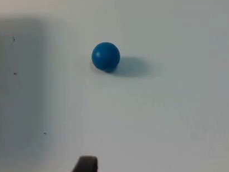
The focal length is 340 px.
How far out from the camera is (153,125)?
43.7 cm

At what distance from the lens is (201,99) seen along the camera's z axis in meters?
0.47

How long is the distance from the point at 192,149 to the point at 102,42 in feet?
0.63

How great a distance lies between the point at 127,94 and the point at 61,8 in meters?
0.22

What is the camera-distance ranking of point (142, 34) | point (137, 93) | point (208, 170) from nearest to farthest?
1. point (208, 170)
2. point (137, 93)
3. point (142, 34)

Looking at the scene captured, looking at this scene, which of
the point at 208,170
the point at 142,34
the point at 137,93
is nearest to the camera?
the point at 208,170

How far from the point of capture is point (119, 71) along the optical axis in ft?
1.63

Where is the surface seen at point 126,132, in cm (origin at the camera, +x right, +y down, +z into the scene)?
(1.5, 6.0, 42.8)

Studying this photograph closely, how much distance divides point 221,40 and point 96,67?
0.21 metres

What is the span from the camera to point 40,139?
420 millimetres

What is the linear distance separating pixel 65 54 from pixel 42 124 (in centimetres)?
12.9

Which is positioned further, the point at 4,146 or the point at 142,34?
the point at 142,34

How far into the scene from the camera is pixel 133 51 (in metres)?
0.52

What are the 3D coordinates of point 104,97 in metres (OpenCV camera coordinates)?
(-0.014, 0.016, 0.464)

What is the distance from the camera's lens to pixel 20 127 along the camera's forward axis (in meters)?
0.43

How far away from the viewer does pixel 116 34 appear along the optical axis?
0.55m

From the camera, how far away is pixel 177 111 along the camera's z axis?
452 millimetres

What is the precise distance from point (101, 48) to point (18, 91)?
5.10 inches

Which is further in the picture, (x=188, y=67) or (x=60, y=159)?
(x=188, y=67)

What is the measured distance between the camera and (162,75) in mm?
493

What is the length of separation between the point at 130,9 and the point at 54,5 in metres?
0.13

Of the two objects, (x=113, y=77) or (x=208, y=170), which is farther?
(x=113, y=77)

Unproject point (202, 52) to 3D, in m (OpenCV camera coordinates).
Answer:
(0.136, -0.053, 0.526)
